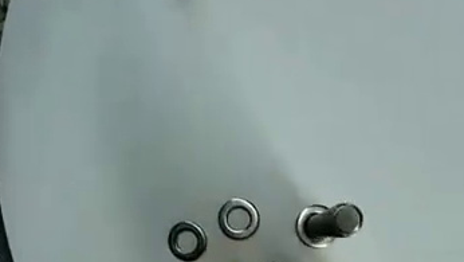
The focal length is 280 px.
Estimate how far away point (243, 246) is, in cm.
13.1
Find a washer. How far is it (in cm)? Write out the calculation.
Position in the image: (238, 203)
Edges: (239, 198), (239, 239)
Apparent size = 239 - 198 = 41 px
Real size: about 2.0 cm
Distance from the camera = focal length * real size / apparent size = 280 * 2.0 / 41 = 13.7 cm
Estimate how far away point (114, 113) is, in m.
0.151
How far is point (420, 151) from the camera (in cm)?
14.2
